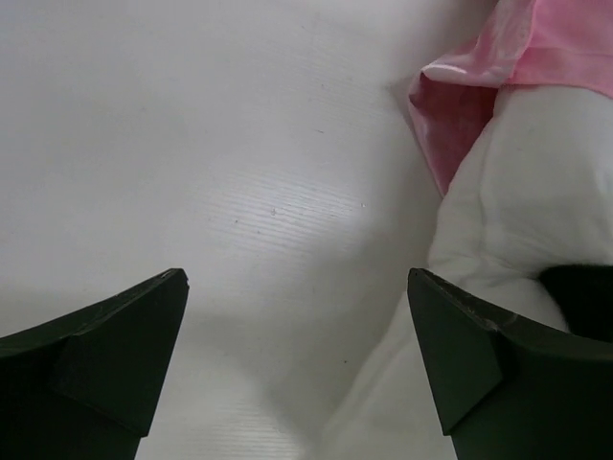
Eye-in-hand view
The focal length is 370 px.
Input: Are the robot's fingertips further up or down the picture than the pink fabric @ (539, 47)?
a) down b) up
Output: a)
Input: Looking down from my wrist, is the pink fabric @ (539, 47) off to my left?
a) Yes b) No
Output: b)
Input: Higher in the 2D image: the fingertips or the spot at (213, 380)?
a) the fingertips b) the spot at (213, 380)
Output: a)
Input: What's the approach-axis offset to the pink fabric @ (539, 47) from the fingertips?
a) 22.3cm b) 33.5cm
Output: a)
